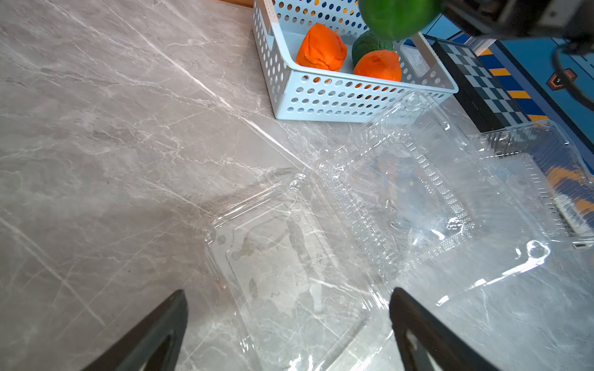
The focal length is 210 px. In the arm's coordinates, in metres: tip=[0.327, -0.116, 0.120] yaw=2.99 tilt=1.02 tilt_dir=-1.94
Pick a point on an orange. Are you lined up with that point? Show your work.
Orange: pixel (322, 50)
Spot straight below the gripper: (251, 303)
Offset right in the image ≈ 0.064 m
Offset up in the image ≈ 0.299 m
Image right, in the arm's axes = (cos(yaw), sin(yaw)) = (cos(2.99), sin(2.99)) = (-0.989, 0.151)
Image up, in the arm's axes = (-sin(yaw), cos(yaw)) = (-0.151, -0.989)
Move = offset right × image right + offset up × image up = 0.064 × (-0.989, 0.151) + 0.299 × (-0.151, -0.989) = (-0.108, -0.286) m
Target = tip + move = (0.327, -0.116) + (-0.108, -0.286) = (0.219, -0.402) m
Distance to move = √((-0.108)² + (-0.286)²) = 0.306 m
Lined up (within 0.02 m)? 0.306 ≥ 0.02, so no
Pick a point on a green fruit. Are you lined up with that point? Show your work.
Green fruit: pixel (368, 43)
Spot straight below the gripper: (251, 303)
Offset right in the image ≈ 0.156 m
Offset up in the image ≈ 0.370 m
Image right, in the arm's axes = (cos(yaw), sin(yaw)) = (cos(2.99), sin(2.99)) = (-0.989, 0.151)
Image up, in the arm's axes = (-sin(yaw), cos(yaw)) = (-0.151, -0.989)
Move = offset right × image right + offset up × image up = 0.156 × (-0.989, 0.151) + 0.370 × (-0.151, -0.989) = (-0.210, -0.342) m
Target = tip + move = (0.327, -0.116) + (-0.210, -0.342) = (0.117, -0.458) m
Distance to move = √((-0.210)² + (-0.342)²) = 0.401 m
Lined up (within 0.02 m)? 0.401 ≥ 0.02, so no
